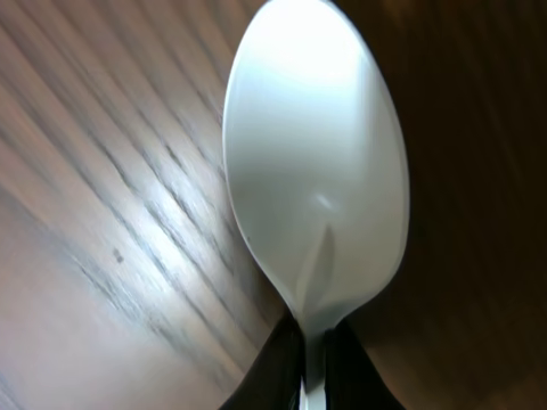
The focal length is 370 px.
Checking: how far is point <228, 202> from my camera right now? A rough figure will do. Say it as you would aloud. eight centimetres
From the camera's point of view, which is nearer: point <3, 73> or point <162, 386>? point <3, 73>
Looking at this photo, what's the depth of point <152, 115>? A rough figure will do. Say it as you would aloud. eight centimetres
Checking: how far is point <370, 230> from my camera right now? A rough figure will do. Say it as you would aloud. eight centimetres
